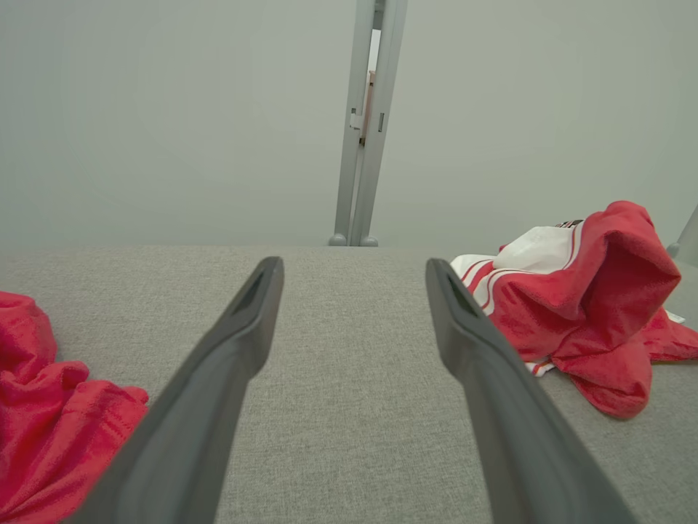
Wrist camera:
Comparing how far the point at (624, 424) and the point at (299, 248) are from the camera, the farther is the point at (299, 248).
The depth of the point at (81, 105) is 571 mm.
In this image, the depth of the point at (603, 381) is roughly 261 mm.
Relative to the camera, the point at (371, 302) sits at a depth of 348 mm.
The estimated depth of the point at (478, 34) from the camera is 634 mm.
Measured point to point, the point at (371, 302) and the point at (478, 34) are 583 mm apart.
